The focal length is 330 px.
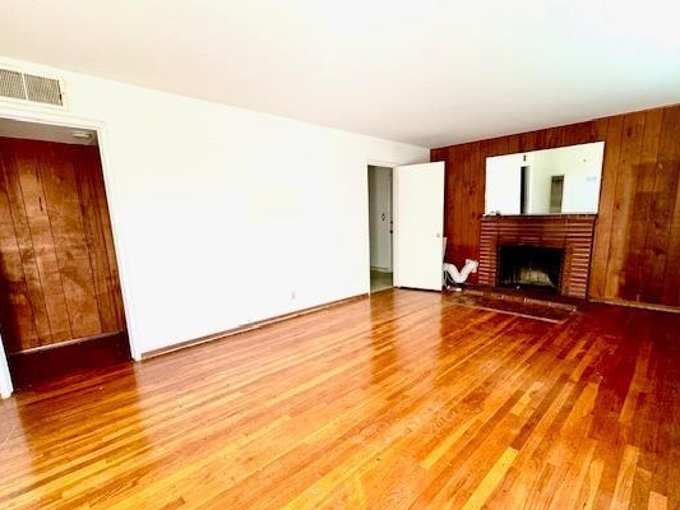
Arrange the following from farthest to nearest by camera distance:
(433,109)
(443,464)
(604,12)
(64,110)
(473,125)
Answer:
(473,125), (433,109), (64,110), (604,12), (443,464)

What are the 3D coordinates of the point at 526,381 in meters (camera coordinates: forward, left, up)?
(2.29, -1.36, -0.93)

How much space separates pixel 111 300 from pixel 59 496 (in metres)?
2.77

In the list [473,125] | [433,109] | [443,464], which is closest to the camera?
[443,464]

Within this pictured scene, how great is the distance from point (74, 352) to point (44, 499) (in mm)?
2220

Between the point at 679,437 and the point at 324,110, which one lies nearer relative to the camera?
the point at 679,437

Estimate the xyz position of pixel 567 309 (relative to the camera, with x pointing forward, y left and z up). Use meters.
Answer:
(3.91, -2.80, -0.68)

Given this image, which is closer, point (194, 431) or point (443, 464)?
point (443, 464)

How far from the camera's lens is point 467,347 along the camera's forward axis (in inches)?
115

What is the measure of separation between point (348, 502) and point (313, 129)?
12.6 ft

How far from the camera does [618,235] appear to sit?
4009mm

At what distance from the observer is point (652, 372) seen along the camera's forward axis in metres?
2.33

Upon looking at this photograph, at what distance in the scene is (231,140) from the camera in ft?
11.3

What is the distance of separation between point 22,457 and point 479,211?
5563mm

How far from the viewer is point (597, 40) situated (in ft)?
7.17

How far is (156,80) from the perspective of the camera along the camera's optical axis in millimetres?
2775

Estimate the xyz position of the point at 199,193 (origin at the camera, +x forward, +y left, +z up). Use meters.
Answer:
(3.24, 1.35, 0.58)

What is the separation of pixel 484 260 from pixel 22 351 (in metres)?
5.90

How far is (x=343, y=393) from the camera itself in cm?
224

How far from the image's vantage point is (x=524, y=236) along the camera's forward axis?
4723 mm

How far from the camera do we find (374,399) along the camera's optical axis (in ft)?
7.03

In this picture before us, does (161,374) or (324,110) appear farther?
(324,110)

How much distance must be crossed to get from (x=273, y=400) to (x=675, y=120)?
16.4ft
